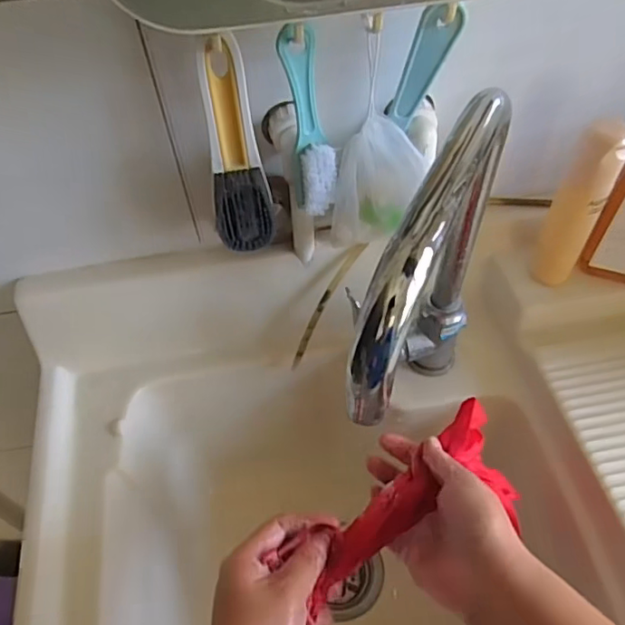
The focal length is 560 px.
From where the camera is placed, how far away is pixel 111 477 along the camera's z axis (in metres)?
0.526

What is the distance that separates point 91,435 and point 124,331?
4.32 inches

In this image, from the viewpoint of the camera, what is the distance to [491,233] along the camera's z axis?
605 millimetres

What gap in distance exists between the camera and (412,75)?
42.3 cm

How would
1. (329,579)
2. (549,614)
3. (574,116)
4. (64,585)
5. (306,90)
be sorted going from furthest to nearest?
(574,116) > (64,585) > (306,90) > (329,579) > (549,614)

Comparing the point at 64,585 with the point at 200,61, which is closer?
the point at 200,61

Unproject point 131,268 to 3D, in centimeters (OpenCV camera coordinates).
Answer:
(-18.4, -4.5, 56.8)

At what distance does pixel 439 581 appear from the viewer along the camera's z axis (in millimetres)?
351

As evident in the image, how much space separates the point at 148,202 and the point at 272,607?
36.1 cm

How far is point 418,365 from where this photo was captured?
1.875ft

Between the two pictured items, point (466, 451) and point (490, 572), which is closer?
point (490, 572)

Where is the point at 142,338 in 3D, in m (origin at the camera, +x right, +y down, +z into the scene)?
(-0.179, 0.027, 0.588)

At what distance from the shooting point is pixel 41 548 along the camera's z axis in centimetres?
46.6

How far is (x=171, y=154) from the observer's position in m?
0.478

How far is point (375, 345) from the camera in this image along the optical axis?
24.6 centimetres

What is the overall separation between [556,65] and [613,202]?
0.471 feet

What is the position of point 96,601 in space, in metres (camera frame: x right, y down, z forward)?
(-0.178, 0.239, 0.460)

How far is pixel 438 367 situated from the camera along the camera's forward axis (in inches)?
22.37

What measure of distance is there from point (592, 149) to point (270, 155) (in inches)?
10.37

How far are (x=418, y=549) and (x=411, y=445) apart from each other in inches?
2.87

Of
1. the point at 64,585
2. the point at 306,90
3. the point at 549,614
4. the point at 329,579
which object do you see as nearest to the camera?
the point at 549,614

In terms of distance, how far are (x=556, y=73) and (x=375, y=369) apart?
432 mm
